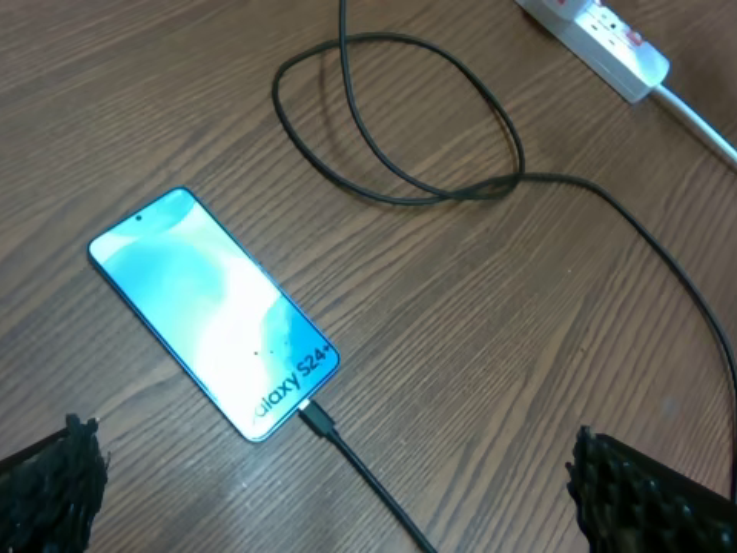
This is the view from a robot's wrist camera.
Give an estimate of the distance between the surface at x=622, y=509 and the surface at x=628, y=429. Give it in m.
The distance from the surface at x=622, y=509 to the surface at x=628, y=429 is 0.321 m.

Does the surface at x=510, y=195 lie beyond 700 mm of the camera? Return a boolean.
False

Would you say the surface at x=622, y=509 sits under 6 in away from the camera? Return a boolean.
True

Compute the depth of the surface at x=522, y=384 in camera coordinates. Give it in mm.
Along the camera's viewing axis, the surface at x=522, y=384 is 351 mm out.

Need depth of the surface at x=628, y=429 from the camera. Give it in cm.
Measured from the camera, the surface at x=628, y=429 is 36.3 cm away.

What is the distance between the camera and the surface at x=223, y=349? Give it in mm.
Along the camera's viewing axis, the surface at x=223, y=349 is 291 mm out.

